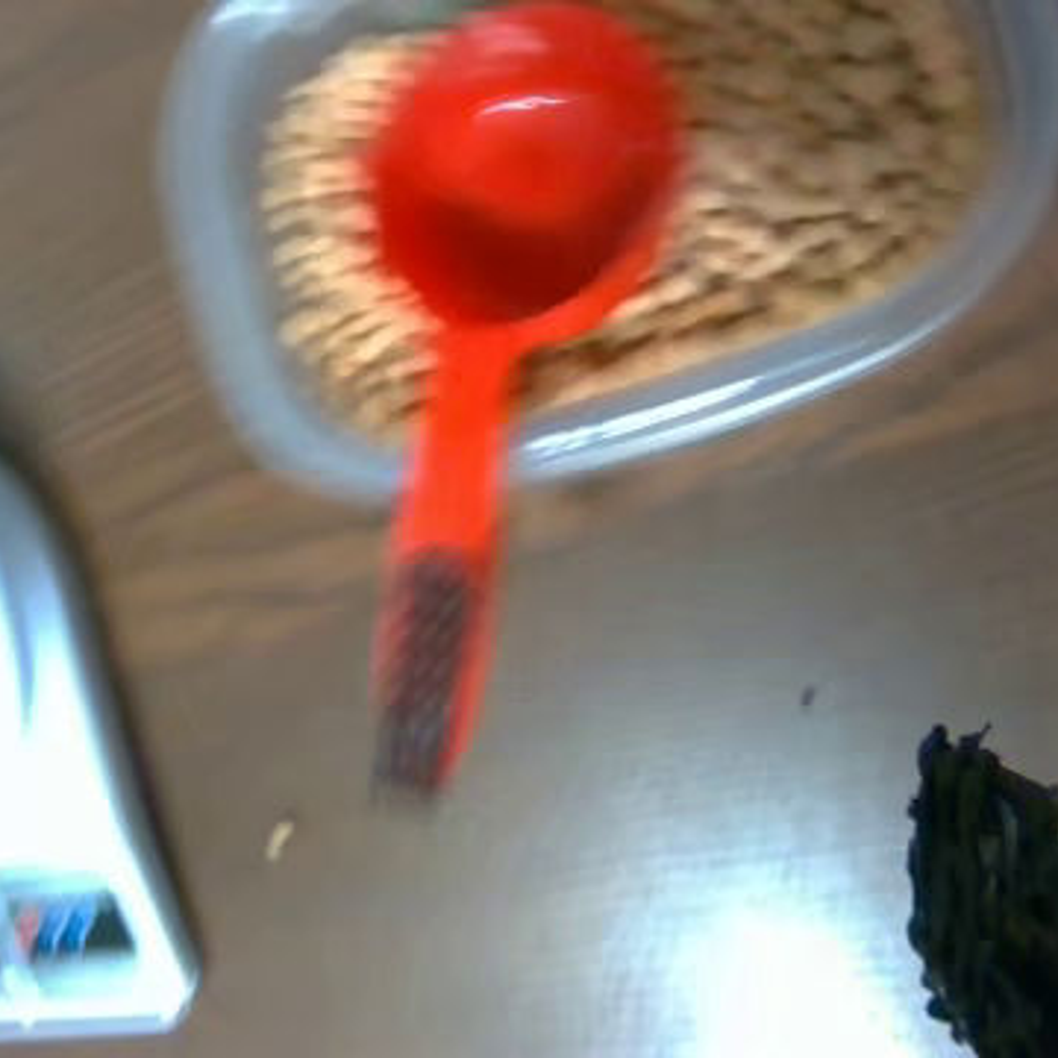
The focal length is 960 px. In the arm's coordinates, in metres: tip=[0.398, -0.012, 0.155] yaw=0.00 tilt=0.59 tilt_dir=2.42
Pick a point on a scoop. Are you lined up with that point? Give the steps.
Scoop: at (527, 148)
Going straight down, the gripper lands at: (700, 630)
Error right in the picture ≈ -0.024 m
Error up in the picture ≈ 0.106 m
Picture right, in the arm's axes = (cos(yaw), sin(yaw)) = (cos(0.00), sin(0.00)) = (1.000, 0.000)
Picture up, in the arm's axes = (-sin(yaw), cos(yaw)) = (0.000, 1.000)
Move = error right × picture right + error up × picture up = -0.024 × (1.000, 0.000) + 0.106 × (0.000, 1.000) = (-0.024, 0.106) m
Goal = tip + move = (0.398, -0.012) + (-0.024, 0.106) = (0.374, 0.094) m
Length of the move = √((-0.024)² + 0.106²) = 0.109 m
Lined up (within 0.02 m)? 0.109 ≥ 0.02, so no
